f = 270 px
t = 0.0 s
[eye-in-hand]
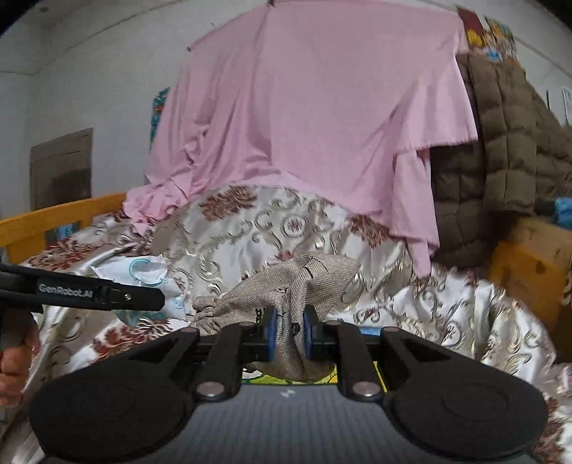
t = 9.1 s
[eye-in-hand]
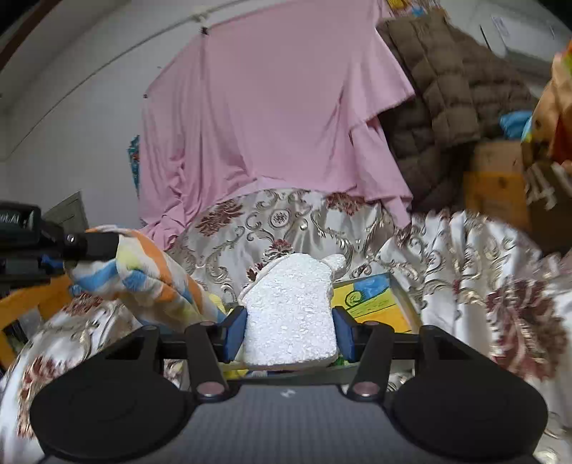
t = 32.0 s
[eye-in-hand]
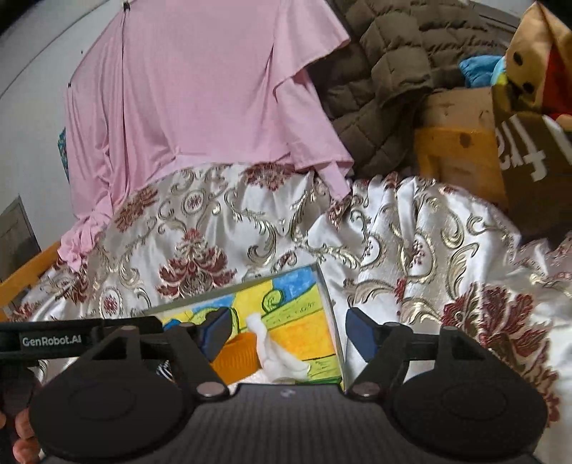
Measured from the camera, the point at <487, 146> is 278 mm away.
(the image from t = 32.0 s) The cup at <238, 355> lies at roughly 231 mm from the camera.
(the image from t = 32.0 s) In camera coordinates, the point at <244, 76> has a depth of 775 mm.
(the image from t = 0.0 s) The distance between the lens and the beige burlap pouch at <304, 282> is 146 mm.
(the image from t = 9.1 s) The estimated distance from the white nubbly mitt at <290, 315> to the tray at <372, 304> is 346 mm.
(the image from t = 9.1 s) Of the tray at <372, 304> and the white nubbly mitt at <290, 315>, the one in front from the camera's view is the white nubbly mitt.
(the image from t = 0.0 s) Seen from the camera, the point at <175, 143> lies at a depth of 983 mm.
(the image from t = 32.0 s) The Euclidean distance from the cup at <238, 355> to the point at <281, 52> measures 683 mm.
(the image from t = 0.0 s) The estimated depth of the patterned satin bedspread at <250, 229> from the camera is 590 mm.
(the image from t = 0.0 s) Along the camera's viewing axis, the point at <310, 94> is 876 mm out.
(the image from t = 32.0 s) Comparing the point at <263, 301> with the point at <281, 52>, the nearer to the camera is the point at <263, 301>.
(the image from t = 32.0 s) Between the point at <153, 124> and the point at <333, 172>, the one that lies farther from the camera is the point at <153, 124>.
